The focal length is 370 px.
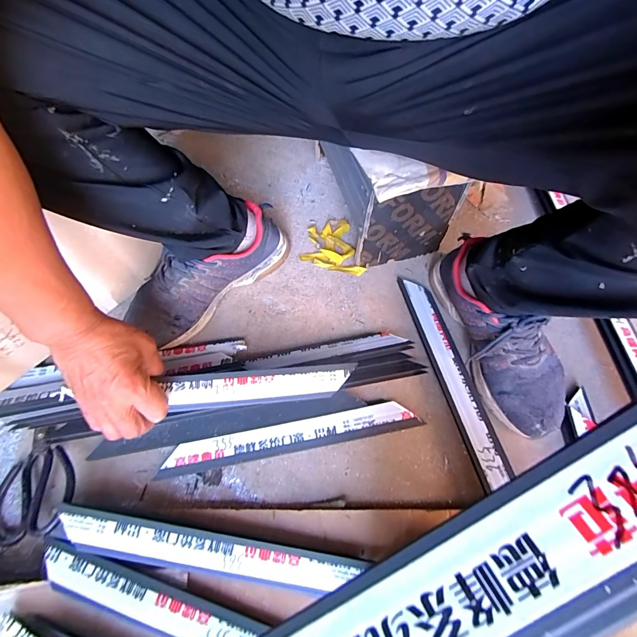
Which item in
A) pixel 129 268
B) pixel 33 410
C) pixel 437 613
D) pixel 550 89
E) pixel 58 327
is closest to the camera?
pixel 437 613

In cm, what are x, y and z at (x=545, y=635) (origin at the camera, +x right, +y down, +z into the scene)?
(6.2, 8.7, 10.1)

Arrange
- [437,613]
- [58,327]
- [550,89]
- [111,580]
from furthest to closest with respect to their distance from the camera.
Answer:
[111,580] → [58,327] → [550,89] → [437,613]

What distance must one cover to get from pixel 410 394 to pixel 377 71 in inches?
15.06

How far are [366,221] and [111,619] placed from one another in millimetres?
545

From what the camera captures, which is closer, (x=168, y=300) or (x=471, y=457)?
(x=471, y=457)

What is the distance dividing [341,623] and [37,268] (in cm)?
32.6

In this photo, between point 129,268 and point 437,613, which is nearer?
point 437,613

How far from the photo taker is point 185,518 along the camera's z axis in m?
0.42

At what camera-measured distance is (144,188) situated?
0.39m

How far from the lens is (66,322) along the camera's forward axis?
34.2 cm

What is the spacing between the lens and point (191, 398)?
17.01 inches

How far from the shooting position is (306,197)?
0.67m

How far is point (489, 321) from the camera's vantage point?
463mm

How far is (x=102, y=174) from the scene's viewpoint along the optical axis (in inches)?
14.00

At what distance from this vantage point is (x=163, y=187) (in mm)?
396

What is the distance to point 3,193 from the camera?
252 millimetres

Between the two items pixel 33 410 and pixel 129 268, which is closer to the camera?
pixel 33 410

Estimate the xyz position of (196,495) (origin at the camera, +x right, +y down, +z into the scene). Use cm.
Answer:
(-15.0, 21.9, 45.4)

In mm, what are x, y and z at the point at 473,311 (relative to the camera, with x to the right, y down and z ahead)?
(201, -9, 477)

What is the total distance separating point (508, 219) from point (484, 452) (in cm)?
40.9

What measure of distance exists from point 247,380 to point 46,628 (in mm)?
308

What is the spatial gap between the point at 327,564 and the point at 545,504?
357 millimetres
